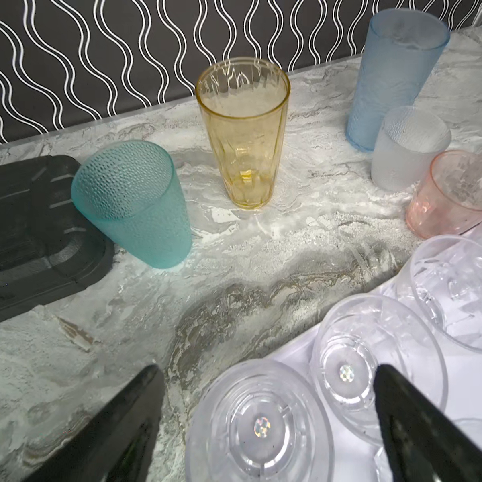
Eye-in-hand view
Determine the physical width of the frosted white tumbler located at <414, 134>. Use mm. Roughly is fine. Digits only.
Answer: 61
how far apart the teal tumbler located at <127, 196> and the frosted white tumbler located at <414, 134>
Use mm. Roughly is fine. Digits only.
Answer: 314
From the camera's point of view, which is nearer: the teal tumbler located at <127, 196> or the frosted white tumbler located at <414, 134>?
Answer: teal tumbler
